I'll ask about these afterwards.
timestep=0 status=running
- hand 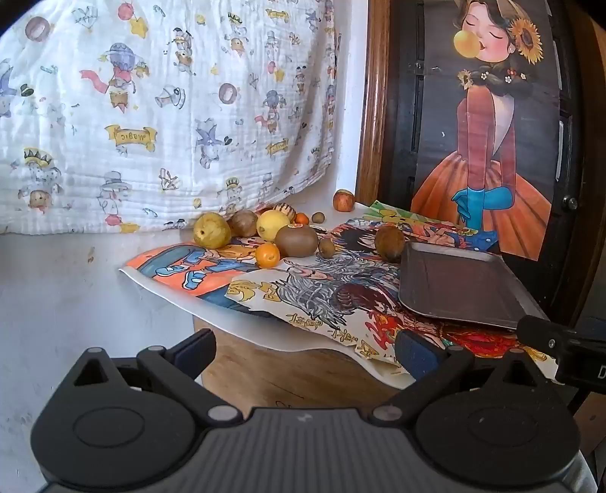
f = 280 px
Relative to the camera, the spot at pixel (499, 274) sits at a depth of 40cm.
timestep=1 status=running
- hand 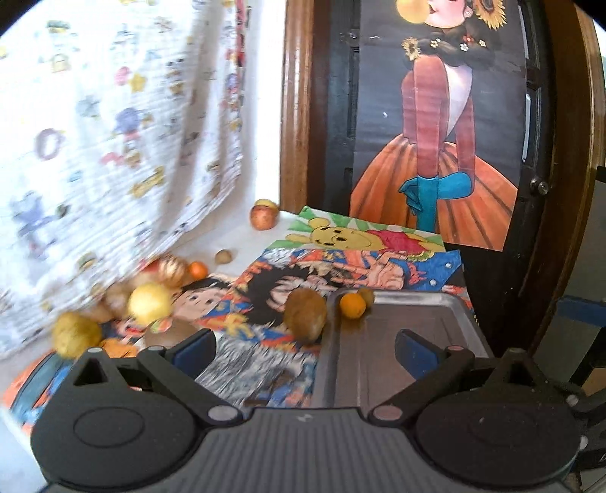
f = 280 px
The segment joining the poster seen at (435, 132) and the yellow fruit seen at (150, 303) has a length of 87cm.
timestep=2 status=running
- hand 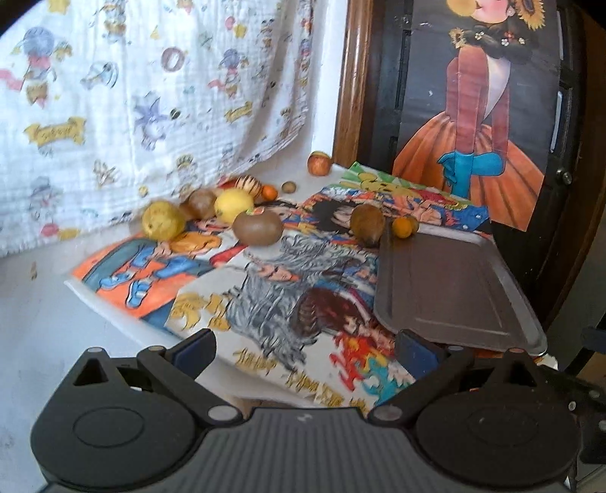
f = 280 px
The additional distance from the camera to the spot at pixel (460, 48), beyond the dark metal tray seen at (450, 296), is 34cm.
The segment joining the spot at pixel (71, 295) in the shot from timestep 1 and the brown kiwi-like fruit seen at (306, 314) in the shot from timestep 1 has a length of 28cm.
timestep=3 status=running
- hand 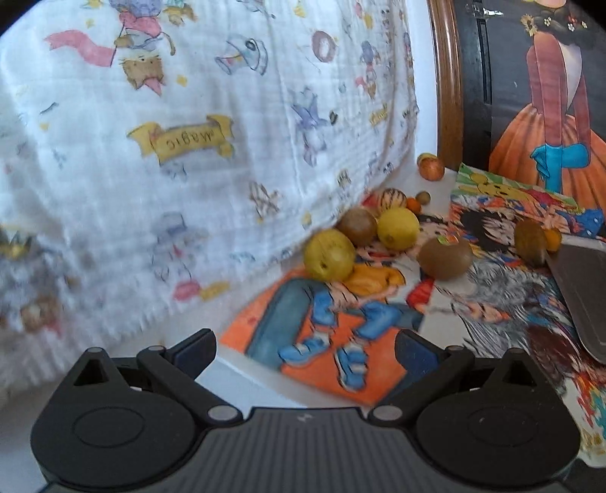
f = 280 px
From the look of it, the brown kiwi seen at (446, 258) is 26cm from the camera.
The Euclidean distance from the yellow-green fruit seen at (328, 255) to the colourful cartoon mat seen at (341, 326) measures 7cm.
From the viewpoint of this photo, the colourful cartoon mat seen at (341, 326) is 23cm away.
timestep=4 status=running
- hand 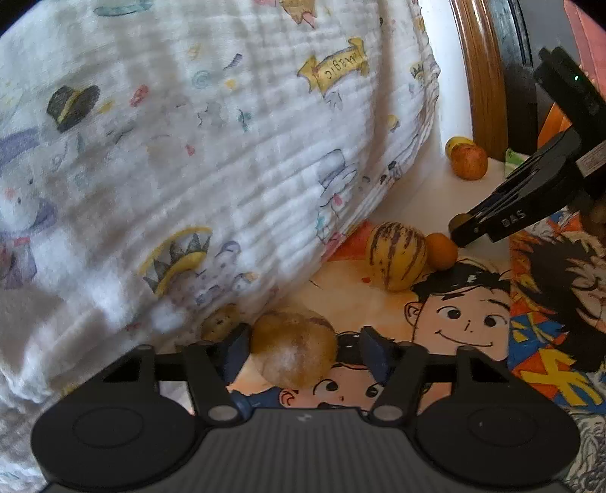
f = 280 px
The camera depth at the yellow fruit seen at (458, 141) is 39cm.
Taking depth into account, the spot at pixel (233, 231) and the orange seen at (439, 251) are 16cm apart.
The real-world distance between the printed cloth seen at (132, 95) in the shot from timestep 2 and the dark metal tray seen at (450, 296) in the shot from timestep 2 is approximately 43cm.
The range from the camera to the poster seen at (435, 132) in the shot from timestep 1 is 75cm.
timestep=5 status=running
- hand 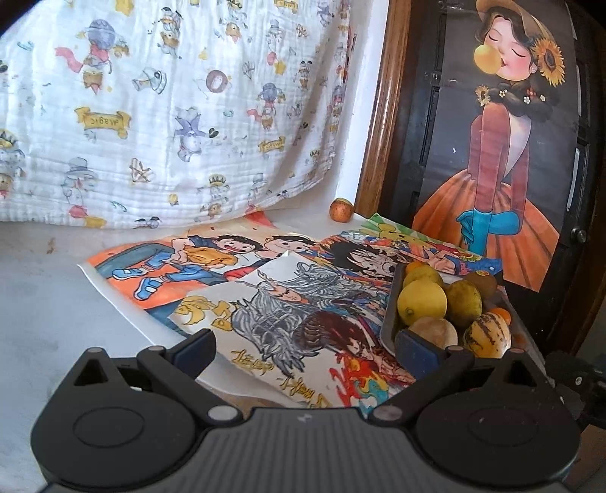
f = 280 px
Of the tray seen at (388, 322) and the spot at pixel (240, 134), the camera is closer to the tray seen at (388, 322).
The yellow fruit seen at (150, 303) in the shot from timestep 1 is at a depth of 30cm.
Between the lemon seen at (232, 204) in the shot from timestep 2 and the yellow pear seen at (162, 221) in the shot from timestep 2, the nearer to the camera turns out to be the yellow pear.
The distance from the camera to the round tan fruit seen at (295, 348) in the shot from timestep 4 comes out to 13cm.
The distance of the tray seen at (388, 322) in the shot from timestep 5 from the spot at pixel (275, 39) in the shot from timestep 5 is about 46cm.
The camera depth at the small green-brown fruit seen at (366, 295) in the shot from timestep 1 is 37cm.
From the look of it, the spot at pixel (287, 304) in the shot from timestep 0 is 25cm from the camera.
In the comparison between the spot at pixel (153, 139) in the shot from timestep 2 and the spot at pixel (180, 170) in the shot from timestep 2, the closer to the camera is the spot at pixel (153, 139) in the shot from timestep 2.
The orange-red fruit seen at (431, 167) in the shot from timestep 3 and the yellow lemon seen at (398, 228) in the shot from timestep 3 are 39cm apart.
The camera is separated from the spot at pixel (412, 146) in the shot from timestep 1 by 79cm.
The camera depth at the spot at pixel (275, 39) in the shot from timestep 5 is 36cm.
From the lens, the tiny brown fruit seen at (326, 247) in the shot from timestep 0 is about 41cm away.
